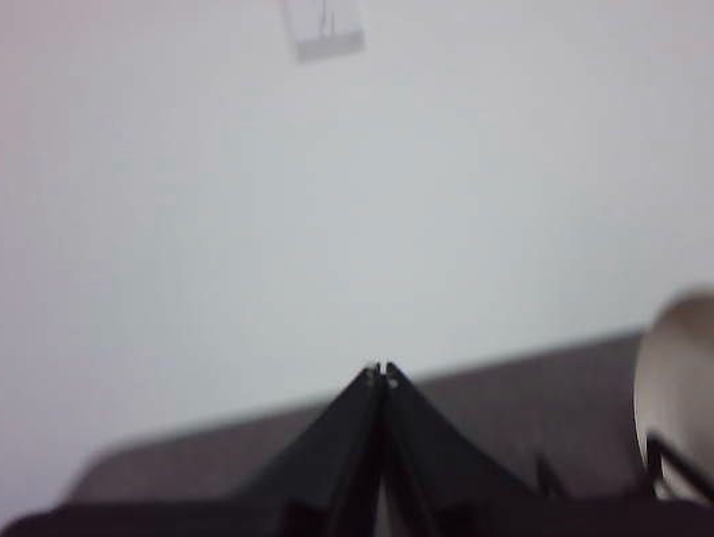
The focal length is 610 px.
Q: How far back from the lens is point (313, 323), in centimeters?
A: 81.1cm.
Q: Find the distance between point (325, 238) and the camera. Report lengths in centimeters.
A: 78.8cm.
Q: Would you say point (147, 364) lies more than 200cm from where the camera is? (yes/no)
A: No.
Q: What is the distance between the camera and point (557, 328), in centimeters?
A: 86.5cm.
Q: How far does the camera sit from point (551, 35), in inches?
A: 30.2in.
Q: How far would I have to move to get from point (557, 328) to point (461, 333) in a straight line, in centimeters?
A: 14.2cm.
